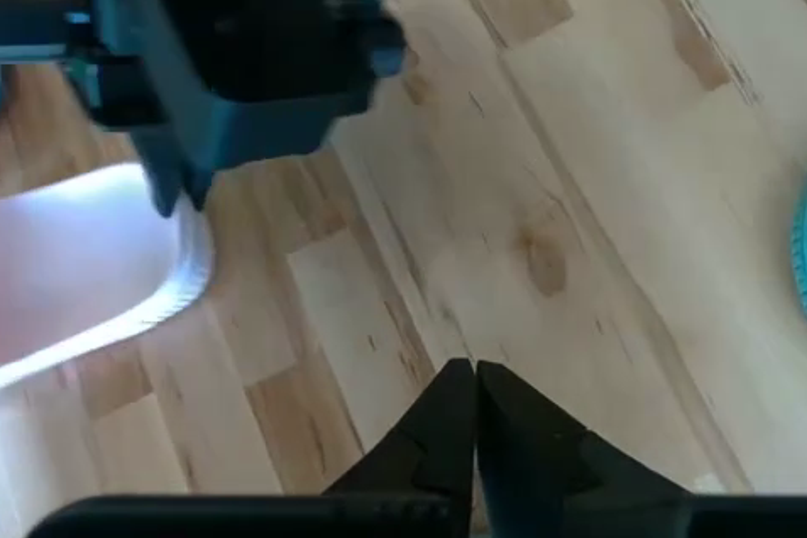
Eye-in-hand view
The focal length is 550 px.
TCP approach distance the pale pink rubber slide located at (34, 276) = 17 cm.
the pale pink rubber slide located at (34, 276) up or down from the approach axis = Down.
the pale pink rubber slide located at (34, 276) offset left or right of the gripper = Left: 22 cm.
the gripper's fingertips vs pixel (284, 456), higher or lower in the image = Higher.
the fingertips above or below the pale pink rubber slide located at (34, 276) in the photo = Below.
